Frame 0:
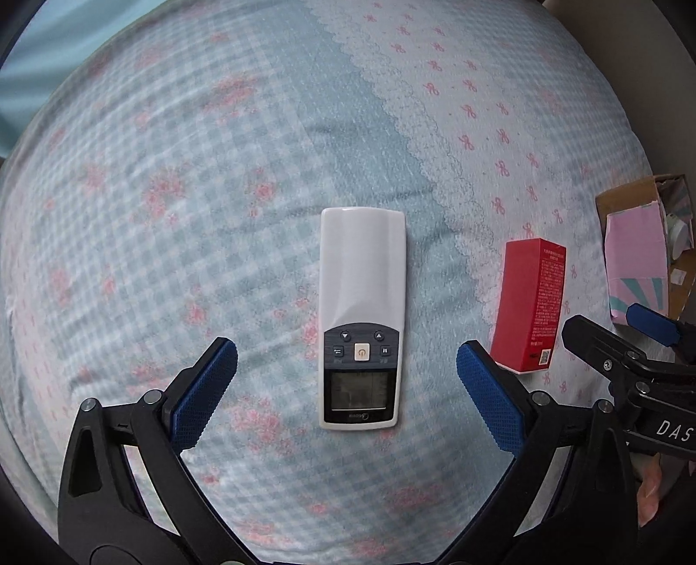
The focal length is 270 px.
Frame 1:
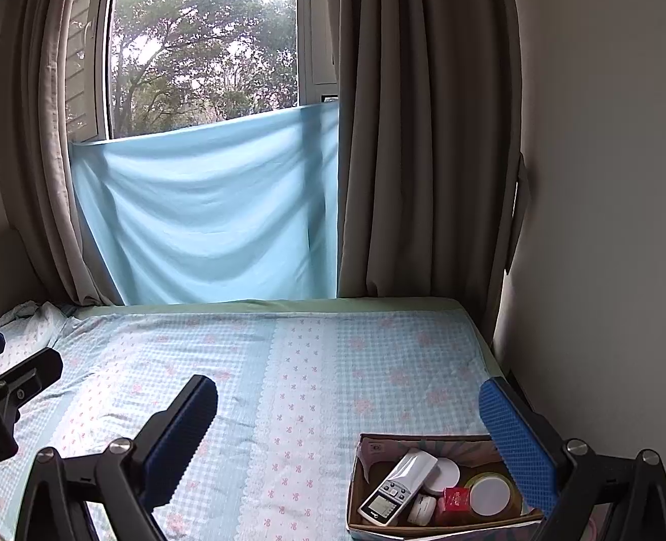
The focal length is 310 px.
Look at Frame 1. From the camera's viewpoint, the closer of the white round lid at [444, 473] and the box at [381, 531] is the box.
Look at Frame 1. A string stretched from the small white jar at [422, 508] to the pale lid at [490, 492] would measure 11 cm.
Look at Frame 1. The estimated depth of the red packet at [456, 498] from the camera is 35 cm.
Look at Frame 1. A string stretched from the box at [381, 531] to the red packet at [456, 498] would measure 12 cm.
